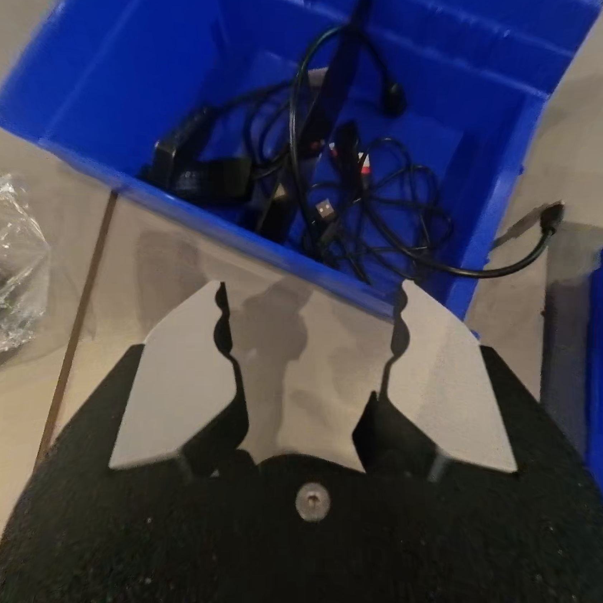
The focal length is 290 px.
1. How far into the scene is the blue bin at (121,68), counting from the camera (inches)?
8.1
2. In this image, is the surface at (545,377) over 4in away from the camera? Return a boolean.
true
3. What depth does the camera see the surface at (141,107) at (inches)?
9.0
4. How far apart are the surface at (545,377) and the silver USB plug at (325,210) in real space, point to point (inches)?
8.8
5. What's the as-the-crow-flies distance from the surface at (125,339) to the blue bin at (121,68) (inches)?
7.8
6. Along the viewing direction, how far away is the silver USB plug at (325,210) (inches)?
9.4
